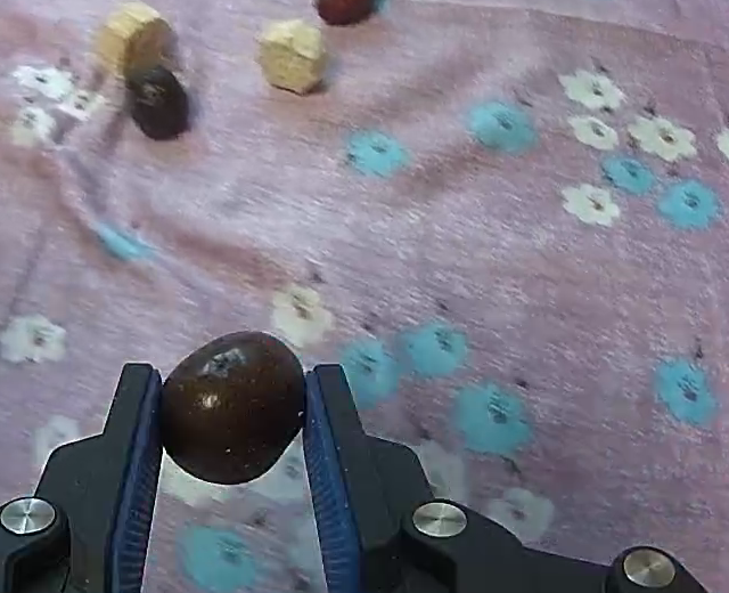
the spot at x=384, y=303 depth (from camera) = 20.5cm
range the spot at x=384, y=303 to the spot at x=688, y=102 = 16.2cm
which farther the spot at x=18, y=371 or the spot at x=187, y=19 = The spot at x=187, y=19
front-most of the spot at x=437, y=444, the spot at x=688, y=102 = The spot at x=437, y=444
